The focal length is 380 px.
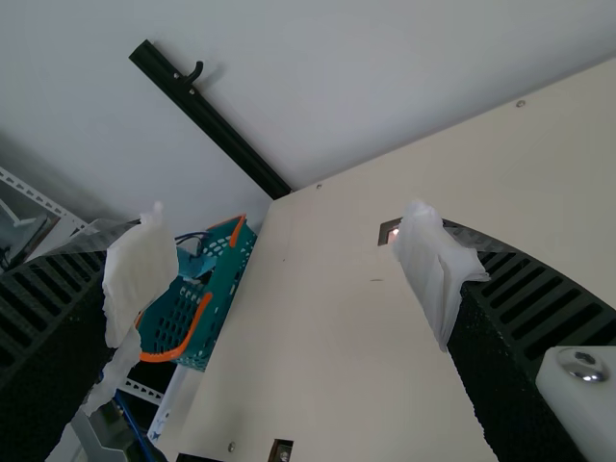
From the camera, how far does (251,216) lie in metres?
1.15

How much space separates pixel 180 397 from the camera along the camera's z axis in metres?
0.94

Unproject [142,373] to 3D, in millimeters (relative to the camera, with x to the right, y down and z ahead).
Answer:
(-586, 506, 1325)

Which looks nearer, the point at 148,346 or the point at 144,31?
the point at 144,31

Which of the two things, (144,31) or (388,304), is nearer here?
(388,304)

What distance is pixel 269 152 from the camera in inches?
37.10

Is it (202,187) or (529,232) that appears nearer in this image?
(529,232)

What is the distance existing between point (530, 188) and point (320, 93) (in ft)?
1.48

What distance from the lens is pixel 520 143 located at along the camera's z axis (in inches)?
22.82

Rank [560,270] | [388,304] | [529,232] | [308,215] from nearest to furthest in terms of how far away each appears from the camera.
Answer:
[560,270], [529,232], [388,304], [308,215]

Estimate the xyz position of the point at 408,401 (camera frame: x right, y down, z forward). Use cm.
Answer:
(11.9, 20.5, 45.1)

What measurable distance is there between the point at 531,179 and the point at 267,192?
0.63m

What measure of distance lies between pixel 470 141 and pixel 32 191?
1.25m

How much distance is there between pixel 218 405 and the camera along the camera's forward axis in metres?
0.66

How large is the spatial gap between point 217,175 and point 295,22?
487 mm

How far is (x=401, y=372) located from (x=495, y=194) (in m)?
0.29

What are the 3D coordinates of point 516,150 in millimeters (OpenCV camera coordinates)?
(319, -123, 577)

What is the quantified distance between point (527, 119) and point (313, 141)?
44.4cm

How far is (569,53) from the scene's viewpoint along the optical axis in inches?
24.28

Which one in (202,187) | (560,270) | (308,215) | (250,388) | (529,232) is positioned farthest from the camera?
(202,187)

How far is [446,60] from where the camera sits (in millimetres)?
672

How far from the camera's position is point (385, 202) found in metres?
0.70

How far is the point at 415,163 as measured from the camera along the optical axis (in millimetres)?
716
